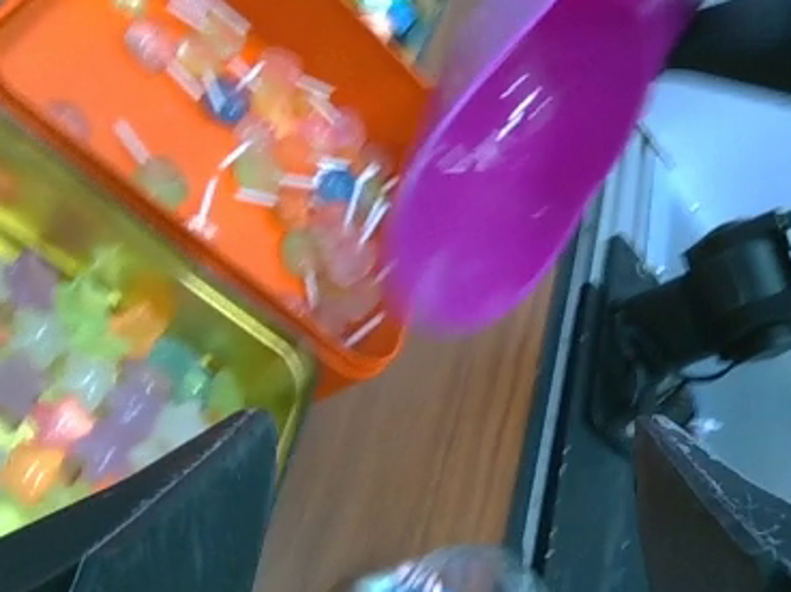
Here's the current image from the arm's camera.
Q: Teleop here — fingers closer to the gold tin located at (35, 202) or the orange tray located at (48, 46)?
A: gold tin
Q: My fingers vs the purple scoop located at (554, 67): how far apart, left to right? Give it in inches. Digits only. Positive means right.
A: 1.0
Q: Report the distance the purple scoop located at (554, 67) lies ahead of the fingertips along the gripper's heading. Give it in inches. Digits only.
A: 4.6
